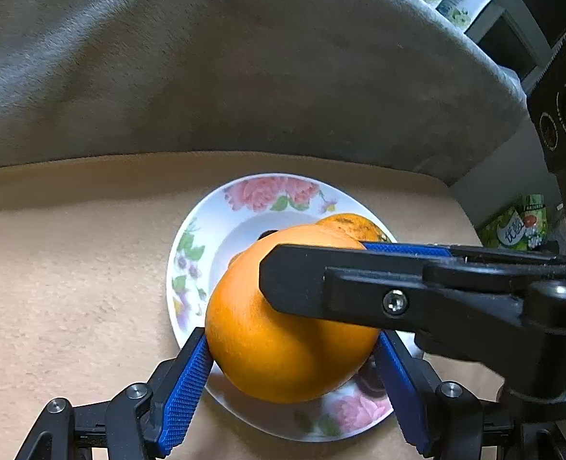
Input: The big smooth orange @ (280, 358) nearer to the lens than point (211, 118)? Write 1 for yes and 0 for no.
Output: 1
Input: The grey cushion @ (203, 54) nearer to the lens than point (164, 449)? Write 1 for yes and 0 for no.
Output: 0
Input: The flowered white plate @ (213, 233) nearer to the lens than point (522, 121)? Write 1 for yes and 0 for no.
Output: 1
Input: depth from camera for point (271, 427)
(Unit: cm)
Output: 12 centimetres.
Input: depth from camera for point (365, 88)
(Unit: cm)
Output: 21 centimetres.
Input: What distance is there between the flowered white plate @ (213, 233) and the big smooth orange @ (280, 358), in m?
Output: 0.11 metres.
